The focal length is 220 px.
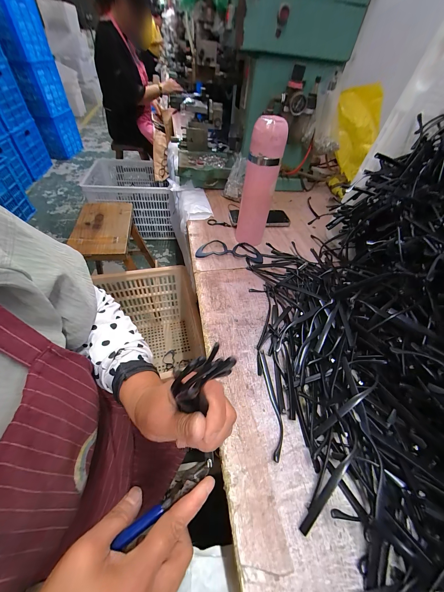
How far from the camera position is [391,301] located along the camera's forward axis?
12.86 inches

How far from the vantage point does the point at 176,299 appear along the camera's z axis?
1097 mm

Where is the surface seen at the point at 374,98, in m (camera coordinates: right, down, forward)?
(0.490, -0.633, 0.701)

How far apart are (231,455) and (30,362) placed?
0.230 m

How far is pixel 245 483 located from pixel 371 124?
1001mm

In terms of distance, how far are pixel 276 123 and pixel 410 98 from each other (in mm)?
230

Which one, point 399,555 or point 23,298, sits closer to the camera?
point 23,298

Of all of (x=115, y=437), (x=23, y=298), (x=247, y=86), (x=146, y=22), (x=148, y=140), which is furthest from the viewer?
(x=148, y=140)

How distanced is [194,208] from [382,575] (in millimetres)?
685

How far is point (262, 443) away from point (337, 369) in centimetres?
14.4

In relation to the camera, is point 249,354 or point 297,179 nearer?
point 249,354

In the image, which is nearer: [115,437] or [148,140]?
[115,437]

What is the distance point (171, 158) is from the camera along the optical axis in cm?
91.1

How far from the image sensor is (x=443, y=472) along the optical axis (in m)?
0.244

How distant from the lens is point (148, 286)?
983 millimetres

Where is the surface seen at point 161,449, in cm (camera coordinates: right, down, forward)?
(-12.4, 31.7, 45.3)

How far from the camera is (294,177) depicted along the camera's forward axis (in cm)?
73.3

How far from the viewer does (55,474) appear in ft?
0.636

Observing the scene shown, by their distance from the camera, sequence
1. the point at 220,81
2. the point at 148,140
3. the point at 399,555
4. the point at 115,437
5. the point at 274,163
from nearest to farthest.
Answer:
1. the point at 399,555
2. the point at 115,437
3. the point at 274,163
4. the point at 220,81
5. the point at 148,140

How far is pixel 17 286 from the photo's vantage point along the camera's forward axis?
0.553 feet

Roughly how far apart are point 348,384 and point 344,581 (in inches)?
7.36

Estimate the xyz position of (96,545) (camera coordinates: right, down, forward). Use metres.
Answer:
(-0.091, 0.179, 0.158)

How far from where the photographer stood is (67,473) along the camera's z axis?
20.8 cm
